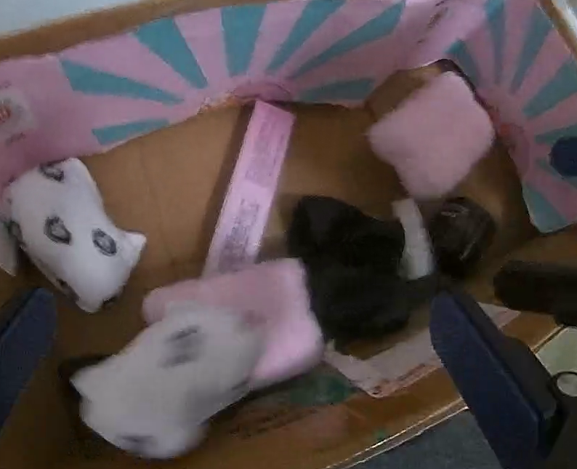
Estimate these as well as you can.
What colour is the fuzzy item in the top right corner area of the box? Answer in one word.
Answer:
Pink
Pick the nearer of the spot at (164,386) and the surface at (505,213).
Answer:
the spot at (164,386)
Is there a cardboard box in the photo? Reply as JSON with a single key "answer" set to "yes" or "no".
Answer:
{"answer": "yes"}
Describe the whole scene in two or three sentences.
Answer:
An open cardboard box, lined along its inner edges with a pink and teal striped pattern, holds several soft bundles in pink, black and white with dark printed marks. A narrow pink strip with printing on it also lies inside. Dark gripper parts show at the edges of the view, and one of the white bundles is blurred.
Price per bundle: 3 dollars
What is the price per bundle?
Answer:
3 dollars
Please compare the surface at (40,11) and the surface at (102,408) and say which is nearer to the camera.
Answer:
the surface at (102,408)
